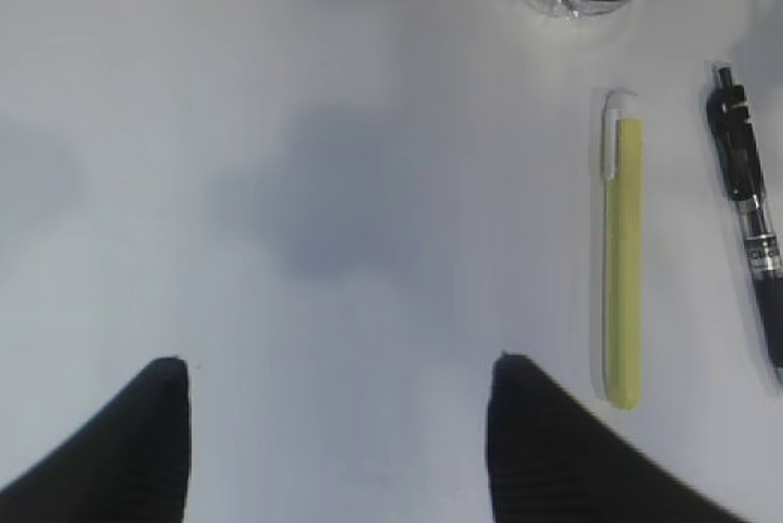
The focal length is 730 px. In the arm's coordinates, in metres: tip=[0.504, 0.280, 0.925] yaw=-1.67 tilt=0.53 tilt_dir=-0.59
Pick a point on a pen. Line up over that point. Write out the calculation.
Pen: pixel (731, 119)
Going straight down, the gripper lands at: (223, 341)
Gap right in the picture ≈ 0.217 m
Gap up in the picture ≈ 0.095 m
Picture right, in the arm's axes = (cos(yaw), sin(yaw)) = (cos(-1.67), sin(-1.67)) = (-0.099, -0.995)
Picture up, in the arm's axes = (-sin(yaw), cos(yaw)) = (0.995, -0.099)
Move = gap right × picture right + gap up × picture up = 0.217 × (-0.099, -0.995) + 0.095 × (0.995, -0.099) = (0.073, -0.225) m
Goal = tip + move = (0.504, 0.280) + (0.073, -0.225) = (0.577, 0.055) m
Length of the move = √(0.073² + (-0.225)²) = 0.237 m
Lined up before moving (within 0.02 m)? 0.237 ≥ 0.02, so no
